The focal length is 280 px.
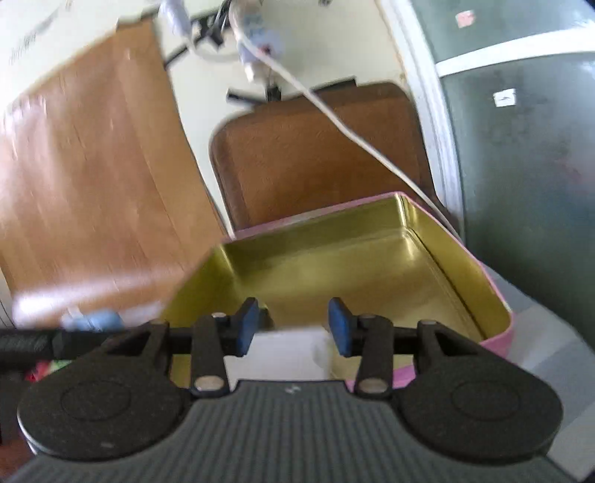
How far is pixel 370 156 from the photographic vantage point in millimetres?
341

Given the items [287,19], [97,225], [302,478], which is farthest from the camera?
[97,225]

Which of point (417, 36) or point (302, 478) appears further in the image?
point (417, 36)

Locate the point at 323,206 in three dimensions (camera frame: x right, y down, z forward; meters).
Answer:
(0.033, -0.052, 0.364)

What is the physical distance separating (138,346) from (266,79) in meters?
0.356

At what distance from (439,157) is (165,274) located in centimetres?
46.4

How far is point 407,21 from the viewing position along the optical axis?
0.282 metres

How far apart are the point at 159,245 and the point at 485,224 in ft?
1.661

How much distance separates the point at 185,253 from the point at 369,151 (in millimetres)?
311

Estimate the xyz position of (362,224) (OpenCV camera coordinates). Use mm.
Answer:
(78, -25, 330)

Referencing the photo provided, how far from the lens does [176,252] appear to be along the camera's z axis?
0.409 m

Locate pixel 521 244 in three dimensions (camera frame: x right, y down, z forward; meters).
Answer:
(0.298, 0.000, 0.279)

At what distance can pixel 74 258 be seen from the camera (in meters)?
0.402

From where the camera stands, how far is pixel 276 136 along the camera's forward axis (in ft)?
1.091

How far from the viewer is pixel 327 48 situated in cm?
30.4

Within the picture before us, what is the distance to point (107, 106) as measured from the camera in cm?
31.1

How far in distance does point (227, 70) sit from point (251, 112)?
0.080 m

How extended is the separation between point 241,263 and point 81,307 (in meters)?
0.405

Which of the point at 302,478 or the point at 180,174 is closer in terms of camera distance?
the point at 302,478

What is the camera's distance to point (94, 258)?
0.405 m

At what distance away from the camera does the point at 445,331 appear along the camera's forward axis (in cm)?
7.8

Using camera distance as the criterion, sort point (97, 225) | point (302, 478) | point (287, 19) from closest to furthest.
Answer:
point (302, 478) < point (287, 19) < point (97, 225)
